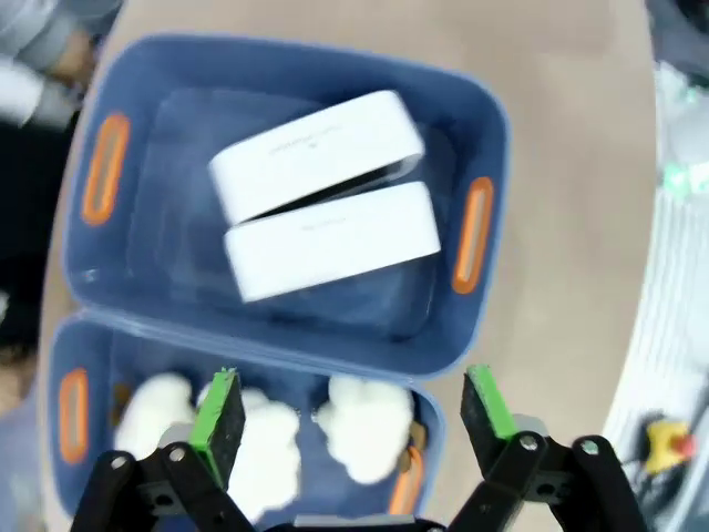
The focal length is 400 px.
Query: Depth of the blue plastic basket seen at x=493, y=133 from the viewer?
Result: Along the camera's viewing axis, the blue plastic basket seen at x=493, y=133 is 25.2 cm out.
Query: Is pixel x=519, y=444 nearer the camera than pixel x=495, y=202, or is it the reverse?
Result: Depth-wise, of pixel x=519, y=444 and pixel x=495, y=202, the nearer is pixel x=519, y=444.
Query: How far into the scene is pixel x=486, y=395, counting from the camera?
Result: In this image, the depth of pixel x=486, y=395 is roughly 12.5 cm.
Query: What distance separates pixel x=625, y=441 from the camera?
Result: Pixel x=625, y=441 has a depth from the camera of 52.8 cm.
